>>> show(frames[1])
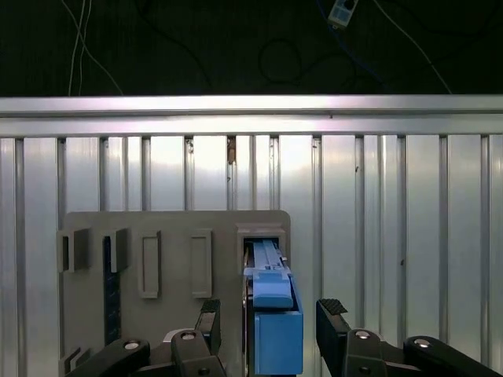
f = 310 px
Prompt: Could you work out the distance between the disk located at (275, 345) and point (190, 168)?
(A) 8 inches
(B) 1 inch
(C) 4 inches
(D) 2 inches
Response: (A)

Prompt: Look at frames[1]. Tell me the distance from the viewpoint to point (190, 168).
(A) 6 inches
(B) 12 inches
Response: (B)

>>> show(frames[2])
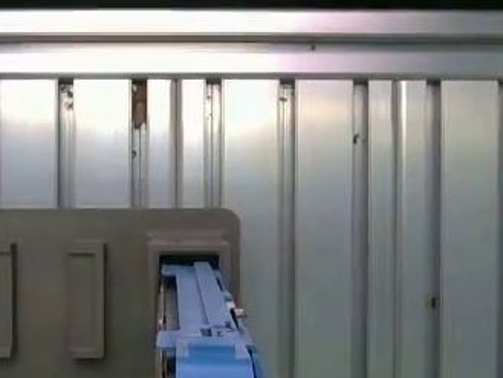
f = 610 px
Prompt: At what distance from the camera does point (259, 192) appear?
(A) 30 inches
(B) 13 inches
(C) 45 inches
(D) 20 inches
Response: (B)

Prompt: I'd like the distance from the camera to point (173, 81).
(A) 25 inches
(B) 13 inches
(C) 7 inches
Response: (B)

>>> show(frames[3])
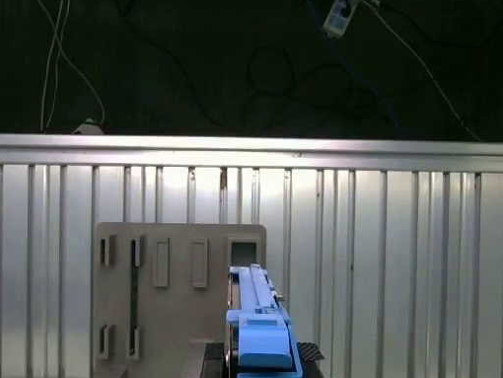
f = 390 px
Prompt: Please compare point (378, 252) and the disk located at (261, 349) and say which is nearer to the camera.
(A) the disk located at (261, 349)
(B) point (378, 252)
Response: (A)

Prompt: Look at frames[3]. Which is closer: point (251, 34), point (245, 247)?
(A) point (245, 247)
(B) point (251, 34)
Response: (A)

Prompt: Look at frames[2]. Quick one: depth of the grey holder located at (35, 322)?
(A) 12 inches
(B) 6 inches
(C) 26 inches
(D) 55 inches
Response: (A)

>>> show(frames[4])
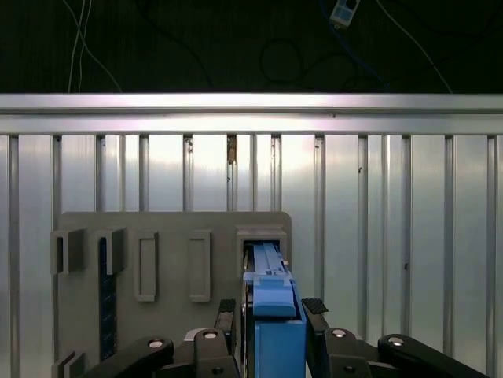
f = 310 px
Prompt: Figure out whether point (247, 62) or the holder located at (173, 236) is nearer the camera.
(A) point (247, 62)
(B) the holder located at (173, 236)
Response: (B)

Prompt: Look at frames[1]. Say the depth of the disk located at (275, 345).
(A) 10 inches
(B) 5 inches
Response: (B)

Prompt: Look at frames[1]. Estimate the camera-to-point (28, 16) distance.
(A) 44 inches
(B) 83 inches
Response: (A)

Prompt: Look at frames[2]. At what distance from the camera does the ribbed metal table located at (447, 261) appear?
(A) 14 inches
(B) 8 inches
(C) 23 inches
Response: (A)

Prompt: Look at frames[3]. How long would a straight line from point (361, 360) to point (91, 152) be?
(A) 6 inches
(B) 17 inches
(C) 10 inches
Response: (B)

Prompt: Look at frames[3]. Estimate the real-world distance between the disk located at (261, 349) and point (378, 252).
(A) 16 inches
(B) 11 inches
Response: (A)

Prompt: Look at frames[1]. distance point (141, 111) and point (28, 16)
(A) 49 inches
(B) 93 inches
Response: (A)

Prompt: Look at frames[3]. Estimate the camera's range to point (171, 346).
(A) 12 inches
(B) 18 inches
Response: (B)

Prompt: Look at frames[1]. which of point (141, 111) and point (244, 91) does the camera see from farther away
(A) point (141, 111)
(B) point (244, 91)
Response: (B)

